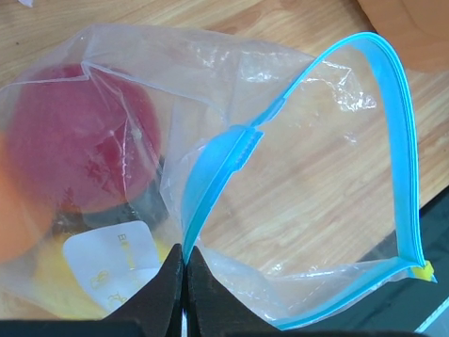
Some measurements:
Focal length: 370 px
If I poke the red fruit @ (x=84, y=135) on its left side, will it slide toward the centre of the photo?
yes
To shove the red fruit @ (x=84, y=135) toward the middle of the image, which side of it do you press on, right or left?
left
